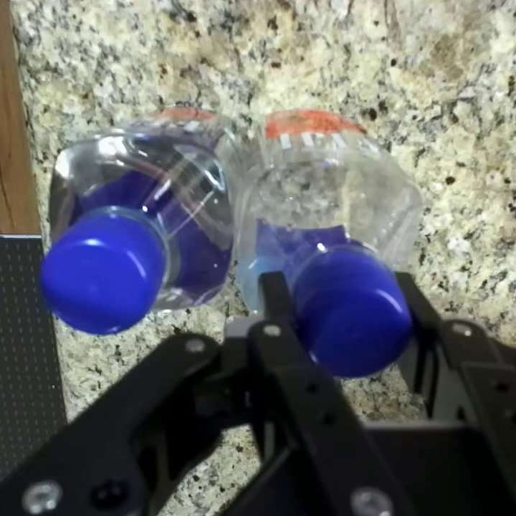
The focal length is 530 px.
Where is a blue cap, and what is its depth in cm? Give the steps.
Location: (102, 267)
Endpoints: (87, 332), (116, 215)
Apparent size = √((116 - 87)² + (332 - 215)²) = 121 px
Physical size ≈ 3.2 cm
Distance = focal length × physical size / apparent size = 530 × 3.2 / 121 = 14.0 cm
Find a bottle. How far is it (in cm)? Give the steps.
Location: (329, 208)
Endpoints: (237, 235), (410, 251)
Apparent size = √((410 - 237)² + (251 - 235)²) = 174 px
Physical size ≈ 5.9 cm
Distance = focal length × physical size / apparent size = 530 × 5.9 / 174 = 18.0 cm
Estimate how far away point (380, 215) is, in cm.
16.6
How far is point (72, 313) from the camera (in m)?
0.136
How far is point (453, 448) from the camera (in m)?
0.091
